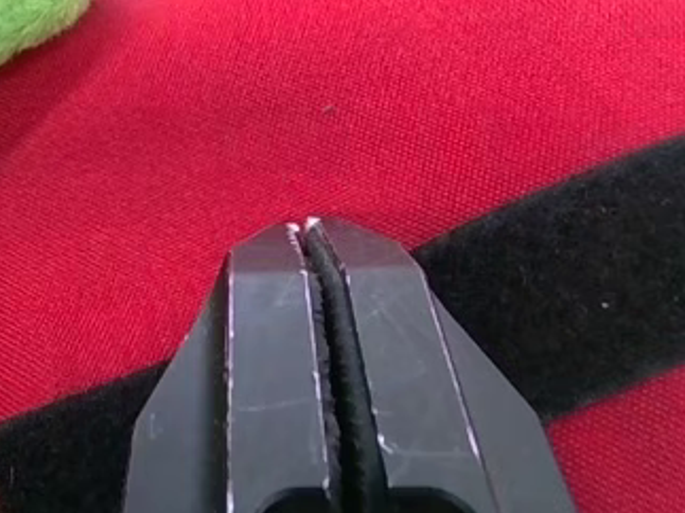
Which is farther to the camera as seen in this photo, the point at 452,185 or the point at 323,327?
the point at 452,185

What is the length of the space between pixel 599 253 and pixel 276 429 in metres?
0.061

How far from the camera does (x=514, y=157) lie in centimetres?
12.3

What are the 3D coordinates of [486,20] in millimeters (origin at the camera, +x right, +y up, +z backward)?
(23, 38, -136)

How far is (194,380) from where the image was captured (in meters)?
0.066

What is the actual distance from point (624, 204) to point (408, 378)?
57mm

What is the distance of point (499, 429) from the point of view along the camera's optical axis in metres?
0.065

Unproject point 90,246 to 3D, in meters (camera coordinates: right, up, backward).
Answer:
(-0.036, 0.001, -0.113)

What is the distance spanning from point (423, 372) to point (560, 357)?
0.128ft

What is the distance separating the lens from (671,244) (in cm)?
11.0

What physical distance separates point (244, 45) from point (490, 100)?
39 mm

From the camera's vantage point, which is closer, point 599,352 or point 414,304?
point 414,304

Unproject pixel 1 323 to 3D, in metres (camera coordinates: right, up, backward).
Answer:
(-0.046, -0.009, -0.107)

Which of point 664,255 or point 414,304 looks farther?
point 664,255

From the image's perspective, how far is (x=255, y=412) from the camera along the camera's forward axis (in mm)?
63

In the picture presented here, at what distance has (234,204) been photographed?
0.380 feet

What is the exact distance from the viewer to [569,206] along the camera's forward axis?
11.1cm

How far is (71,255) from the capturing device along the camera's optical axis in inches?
4.42

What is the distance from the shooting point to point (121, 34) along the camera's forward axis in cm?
13.2

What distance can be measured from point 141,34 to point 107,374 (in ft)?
0.194
